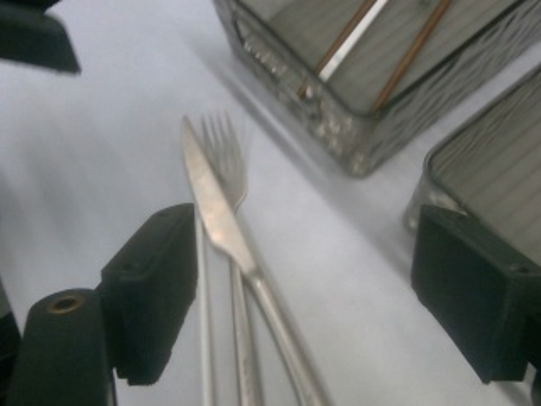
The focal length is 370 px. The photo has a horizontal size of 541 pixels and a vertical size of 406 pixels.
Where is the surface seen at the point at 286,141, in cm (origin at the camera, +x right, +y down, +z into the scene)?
(1.1, -4.2, 25.3)

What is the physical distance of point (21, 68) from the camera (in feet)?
1.042

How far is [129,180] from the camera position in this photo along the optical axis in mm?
265

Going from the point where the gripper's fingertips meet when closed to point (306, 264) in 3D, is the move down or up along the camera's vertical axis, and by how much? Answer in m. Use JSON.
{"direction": "down", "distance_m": 0.031}

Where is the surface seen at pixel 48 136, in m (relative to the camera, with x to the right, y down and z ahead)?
(-0.176, -0.053, 0.290)

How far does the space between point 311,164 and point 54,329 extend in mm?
200

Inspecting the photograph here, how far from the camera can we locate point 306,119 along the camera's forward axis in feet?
0.760

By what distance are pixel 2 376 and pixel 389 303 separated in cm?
34.4

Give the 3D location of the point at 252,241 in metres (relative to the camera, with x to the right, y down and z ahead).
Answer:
(-0.011, 0.024, 0.235)

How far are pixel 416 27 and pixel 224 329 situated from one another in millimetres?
244

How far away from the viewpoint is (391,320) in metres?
0.206

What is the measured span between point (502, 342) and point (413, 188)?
170mm

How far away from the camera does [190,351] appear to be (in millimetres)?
220

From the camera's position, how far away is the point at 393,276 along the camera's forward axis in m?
0.214

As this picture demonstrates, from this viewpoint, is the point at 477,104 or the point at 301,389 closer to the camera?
the point at 301,389

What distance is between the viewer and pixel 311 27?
27.7 centimetres

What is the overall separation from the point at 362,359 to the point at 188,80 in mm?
229

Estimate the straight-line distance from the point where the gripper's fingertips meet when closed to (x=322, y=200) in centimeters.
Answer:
12.6

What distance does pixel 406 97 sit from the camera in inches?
6.52

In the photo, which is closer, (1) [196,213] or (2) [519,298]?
(2) [519,298]

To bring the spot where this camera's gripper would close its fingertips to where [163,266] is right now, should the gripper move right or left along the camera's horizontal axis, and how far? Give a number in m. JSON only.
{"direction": "left", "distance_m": 0.031}

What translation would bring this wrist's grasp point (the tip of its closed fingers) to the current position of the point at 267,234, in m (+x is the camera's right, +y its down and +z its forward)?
(-0.011, 0.013, 0.122)

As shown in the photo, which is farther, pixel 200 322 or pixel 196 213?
pixel 196 213

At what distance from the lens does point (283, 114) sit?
26.0cm

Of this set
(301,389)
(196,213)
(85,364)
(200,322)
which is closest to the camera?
(85,364)

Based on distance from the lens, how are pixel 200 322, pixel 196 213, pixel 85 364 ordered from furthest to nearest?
pixel 196 213 > pixel 200 322 > pixel 85 364

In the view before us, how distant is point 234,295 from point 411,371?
0.107 m
